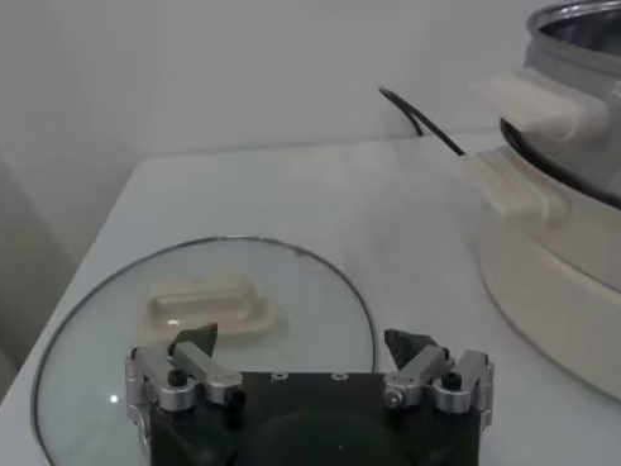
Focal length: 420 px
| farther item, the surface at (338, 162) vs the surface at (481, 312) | surface at (338, 162) |
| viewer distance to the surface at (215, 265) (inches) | 17.1 |
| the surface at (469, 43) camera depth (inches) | 24.0 |
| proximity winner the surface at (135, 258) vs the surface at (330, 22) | surface at (135, 258) |
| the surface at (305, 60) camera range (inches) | 23.6 |
